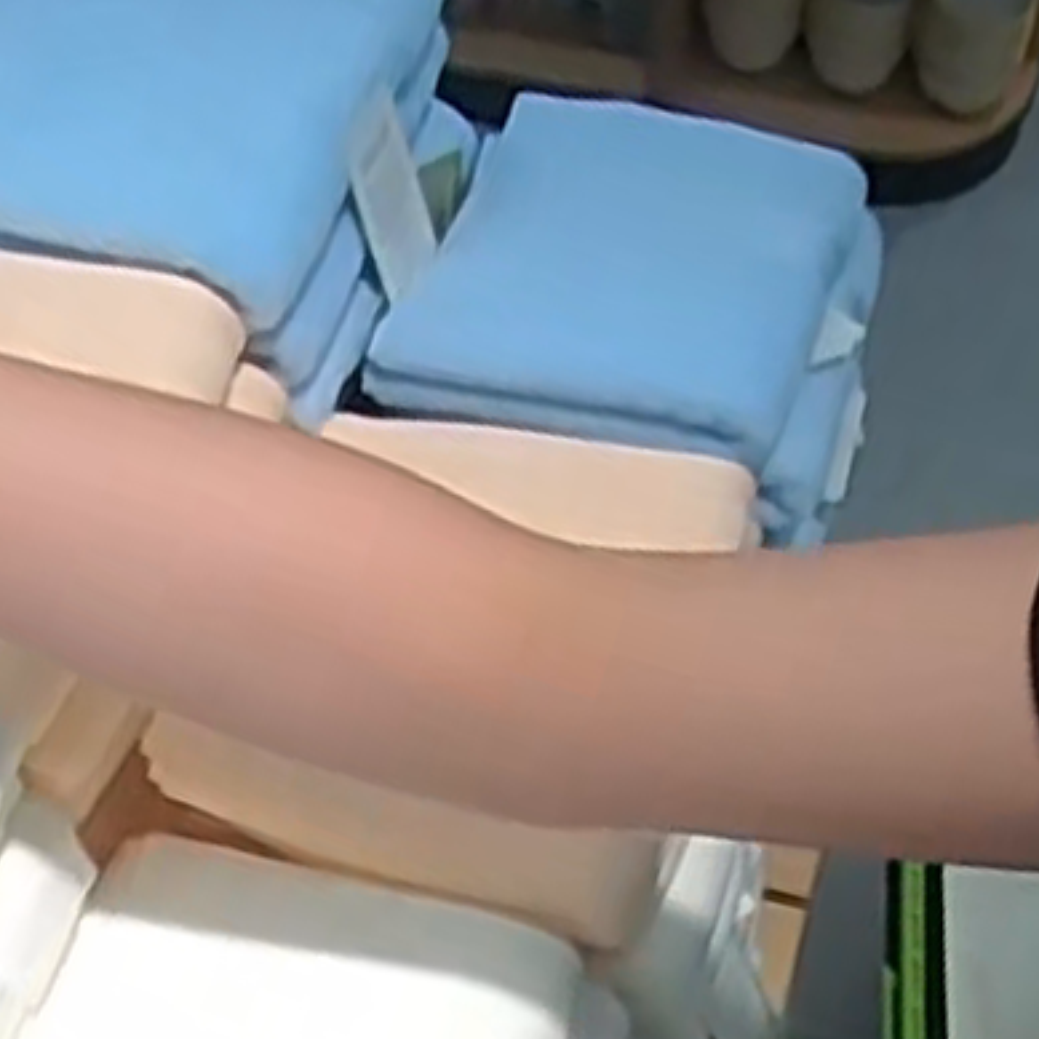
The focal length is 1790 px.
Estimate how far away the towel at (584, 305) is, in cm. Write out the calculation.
Edges: (365, 387), (861, 174)
Physical span: about 21.3 cm
Span in the image = sqrt((861 - 365)^2 + (387 - 174)^2) = 540 px
Depth = focal length * physical span / span in the image = 1790 * 21.3 / 540 = 70.6 cm
